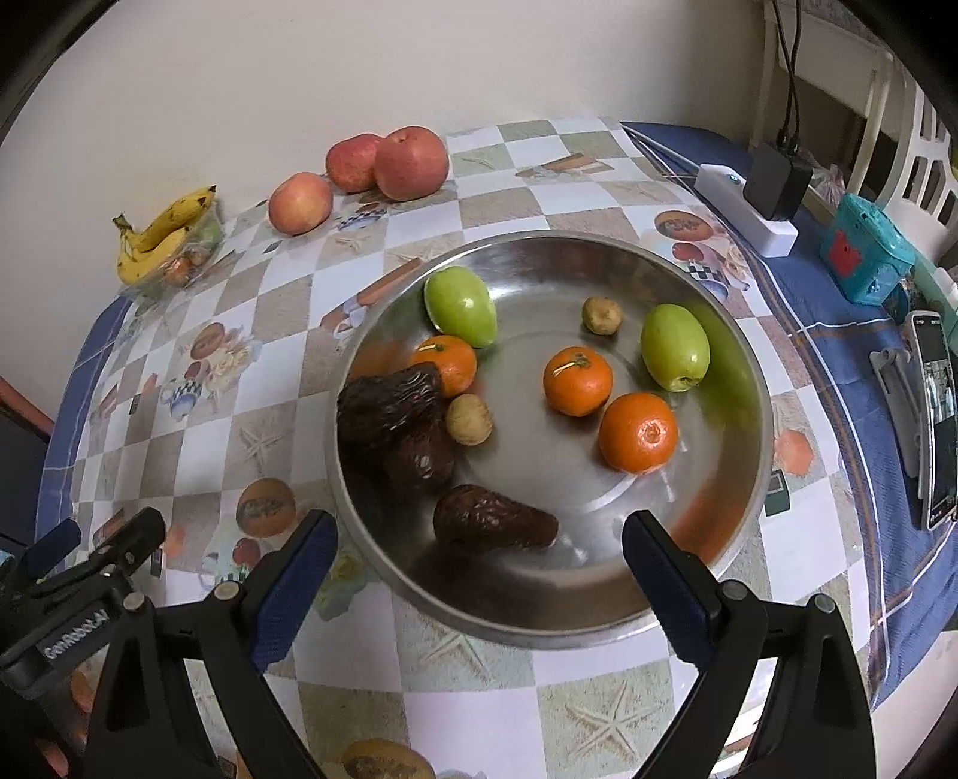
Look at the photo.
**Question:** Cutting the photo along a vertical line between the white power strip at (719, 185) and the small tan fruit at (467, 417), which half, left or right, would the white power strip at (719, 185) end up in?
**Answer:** right

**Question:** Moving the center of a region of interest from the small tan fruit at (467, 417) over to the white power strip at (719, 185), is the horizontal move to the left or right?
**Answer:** right

